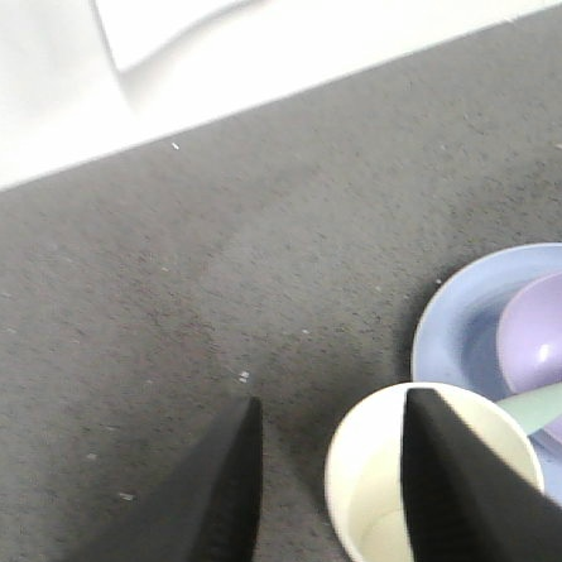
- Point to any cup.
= (369, 499)
